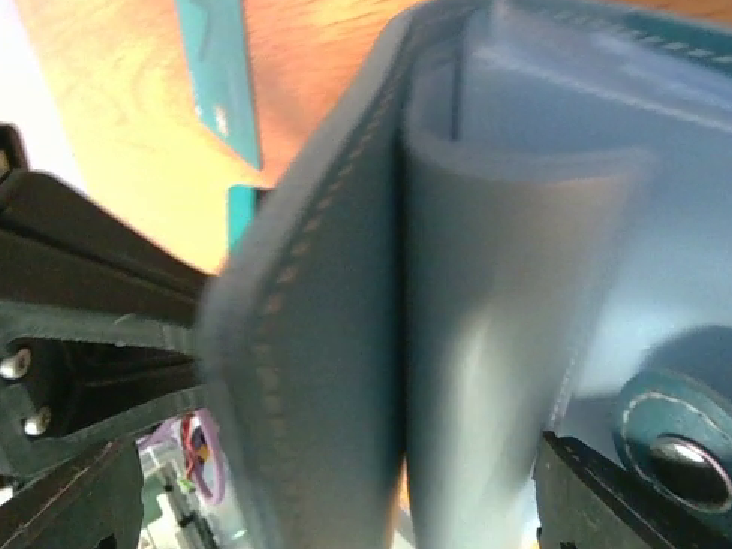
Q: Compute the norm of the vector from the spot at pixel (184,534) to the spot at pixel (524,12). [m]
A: 1.441 m
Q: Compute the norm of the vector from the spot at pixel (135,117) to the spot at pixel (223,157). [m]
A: 0.126 m
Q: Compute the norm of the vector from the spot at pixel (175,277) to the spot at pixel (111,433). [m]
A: 0.045 m
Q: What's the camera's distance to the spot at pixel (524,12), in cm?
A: 8.1 cm
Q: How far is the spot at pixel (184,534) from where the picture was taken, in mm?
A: 1309 mm
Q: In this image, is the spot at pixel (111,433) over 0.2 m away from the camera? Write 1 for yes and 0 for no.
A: 0
